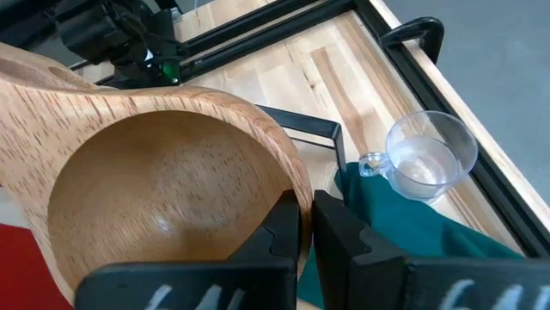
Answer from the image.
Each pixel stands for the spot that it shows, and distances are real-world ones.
Euclidean the point at (515,177)–the point at (479,139): 5.1 cm.
nearer to lens (the point at (515,177) / the point at (247,163)): The point at (247,163).
the point at (480,210) depth estimate: 28.5 cm.
range to the point at (479,139): 30.9 cm.
distance the point at (480,210) to the point at (247,163): 28.0 cm.
estimated depth of the point at (57,236): 10.3 cm.
